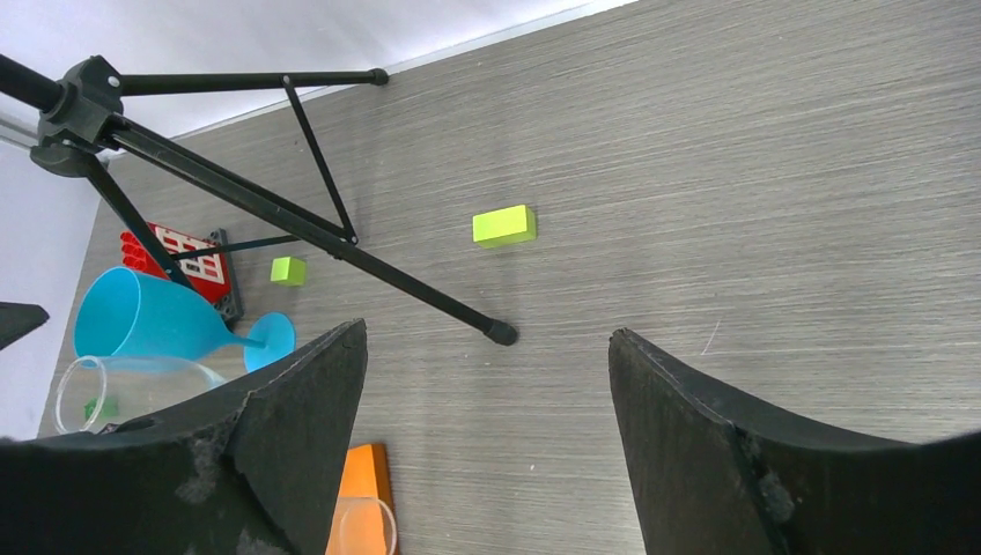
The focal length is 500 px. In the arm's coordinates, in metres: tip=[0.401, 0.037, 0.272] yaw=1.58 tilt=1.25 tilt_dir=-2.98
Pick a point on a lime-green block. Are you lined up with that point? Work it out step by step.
Lime-green block: at (502, 226)
Going straight down, the gripper lands at: (635, 407)
Gap right in the picture ≈ -0.094 m
Gap up in the picture ≈ 0.152 m
Picture right, in the arm's axes = (cos(yaw), sin(yaw)) = (cos(1.58), sin(1.58)) = (-0.009, 1.000)
Picture up, in the arm's axes = (-sin(yaw), cos(yaw)) = (-1.000, -0.009)
Move = gap right × picture right + gap up × picture up = -0.094 × (-0.009, 1.000) + 0.152 × (-1.000, -0.009) = (-0.151, -0.095) m
Goal = tip + move = (0.401, 0.037) + (-0.151, -0.095) = (0.250, -0.058) m
Length of the move = √((-0.151)² + (-0.095)²) = 0.178 m
Lined up (within 0.02 m)? 0.178 ≥ 0.02, so no
